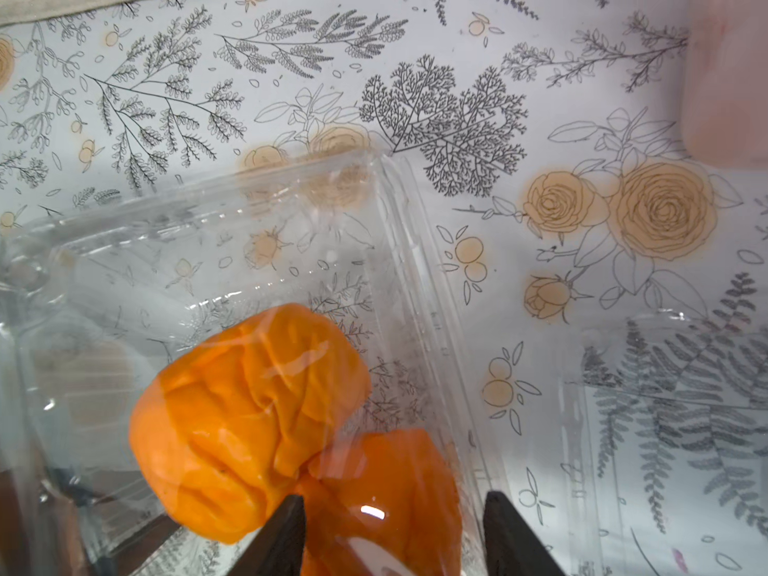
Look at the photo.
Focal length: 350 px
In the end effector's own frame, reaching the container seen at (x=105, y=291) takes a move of 165 millimetres left, 9 millimetres up and 122 millimetres forward.
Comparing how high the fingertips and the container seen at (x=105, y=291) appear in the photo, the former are lower.
